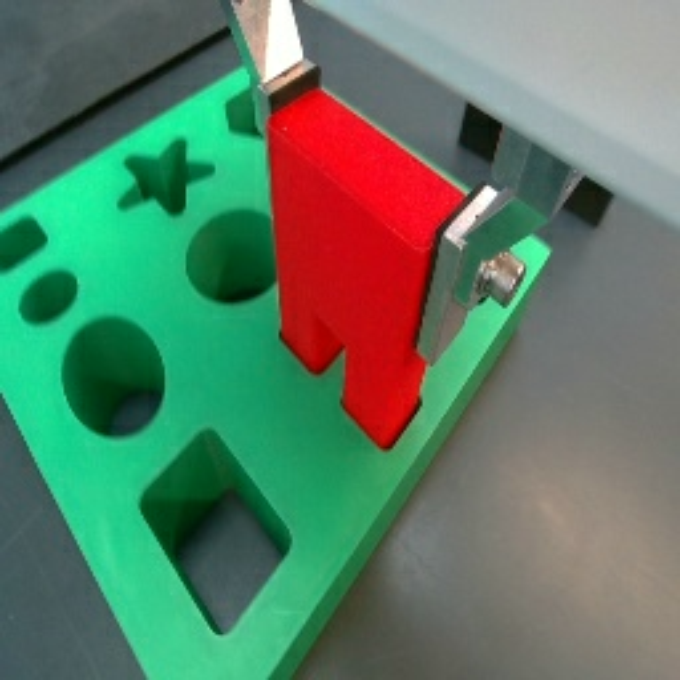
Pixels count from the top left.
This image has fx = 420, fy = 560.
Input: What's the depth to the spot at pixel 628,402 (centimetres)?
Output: 23.6
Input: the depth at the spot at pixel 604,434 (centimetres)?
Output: 22.6
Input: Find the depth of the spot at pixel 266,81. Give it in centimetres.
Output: 13.4
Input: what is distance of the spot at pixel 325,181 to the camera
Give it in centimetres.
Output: 12.3
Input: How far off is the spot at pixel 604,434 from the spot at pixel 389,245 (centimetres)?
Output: 18.3
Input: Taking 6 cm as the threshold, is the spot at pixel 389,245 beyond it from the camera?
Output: yes
